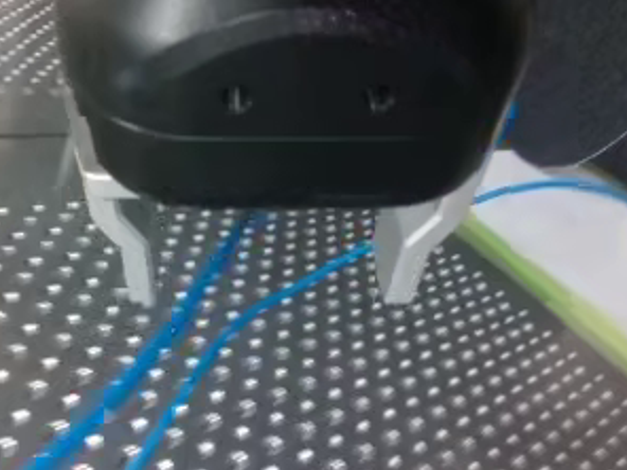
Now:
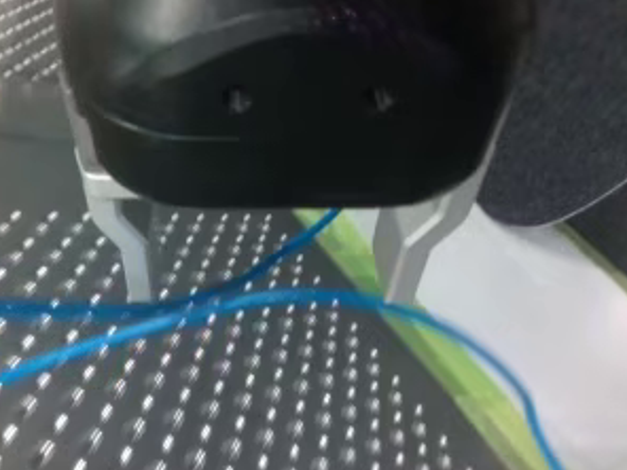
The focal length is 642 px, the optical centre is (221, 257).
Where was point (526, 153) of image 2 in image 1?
[552, 101]
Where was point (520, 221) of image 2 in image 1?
[555, 162]
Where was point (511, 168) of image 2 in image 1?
[541, 116]
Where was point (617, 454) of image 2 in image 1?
out of view
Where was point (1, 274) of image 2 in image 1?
[197, 237]
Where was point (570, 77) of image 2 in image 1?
[584, 29]
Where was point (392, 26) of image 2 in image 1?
on the gripper
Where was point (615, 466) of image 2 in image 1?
out of view
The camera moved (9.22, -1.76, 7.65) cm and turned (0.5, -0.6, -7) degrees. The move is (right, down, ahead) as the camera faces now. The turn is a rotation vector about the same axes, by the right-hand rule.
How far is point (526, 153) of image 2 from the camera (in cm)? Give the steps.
In image 1: (552, 101)
Lens distortion: small
Without the rotation = (552, 101) rotated by (-0.5, 0.6, 7) degrees = (576, 148)
Disparity in x = 576 − 526 = 50 px
Pixels from centre = 576 − 221 = 355 px
Depth = (focal length × move right − pixels from centre × move ahead) / disparity = (642 × 9.22 − 355 × 7.65) / 50 = (5919.24 − 2715.75) / 50 = 3203.49 / 50 = 64.1 cm
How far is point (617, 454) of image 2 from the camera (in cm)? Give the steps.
In image 1: out of view, so can't triangulate
Depth by eye ≈ 42.0 cm
